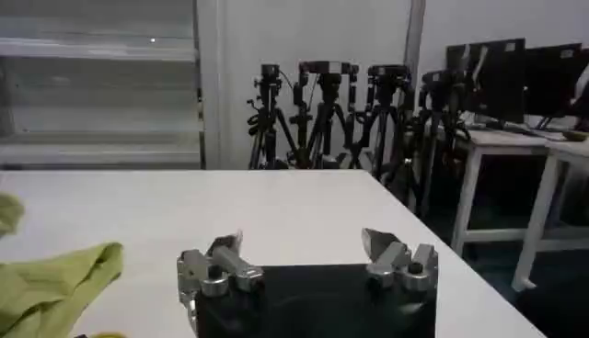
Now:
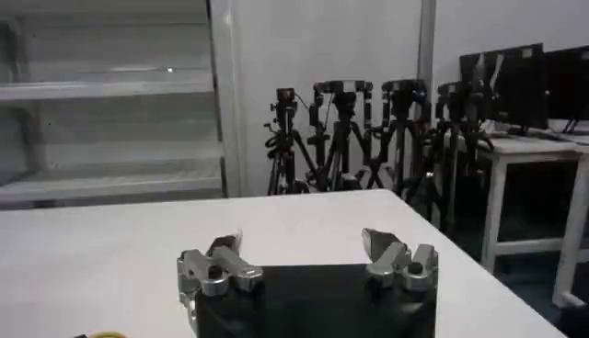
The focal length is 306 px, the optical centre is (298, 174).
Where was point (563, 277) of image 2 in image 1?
[524, 265]
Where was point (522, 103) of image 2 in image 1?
[501, 96]
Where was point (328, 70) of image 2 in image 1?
[315, 50]
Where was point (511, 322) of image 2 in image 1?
[464, 294]
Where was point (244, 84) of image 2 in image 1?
[229, 57]
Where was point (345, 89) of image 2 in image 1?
[331, 70]
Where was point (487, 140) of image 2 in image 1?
[465, 130]
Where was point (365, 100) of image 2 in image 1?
[350, 83]
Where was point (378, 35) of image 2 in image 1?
[368, 18]
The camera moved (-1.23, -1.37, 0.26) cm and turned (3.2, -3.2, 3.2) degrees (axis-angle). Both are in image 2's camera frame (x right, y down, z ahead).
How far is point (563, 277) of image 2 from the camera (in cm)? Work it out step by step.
Match in image 1: (524, 265)
Lens distortion: small
Corrected for the turn = (524, 265) rotated by (-3.2, 3.2, -3.2) degrees = (562, 274)
Parallax in y = 274 - 277 = -3 px, too small to triangulate
Depth ≈ 134.7 cm
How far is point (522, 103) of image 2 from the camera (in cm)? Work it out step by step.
Match in image 1: (501, 96)
Lens distortion: small
Corrected for the turn = (501, 96) rotated by (-3.2, 3.2, -3.2) degrees = (519, 99)
Parallax in y = 99 - 103 = -4 px, too small to triangulate
Depth ≈ 135.7 cm
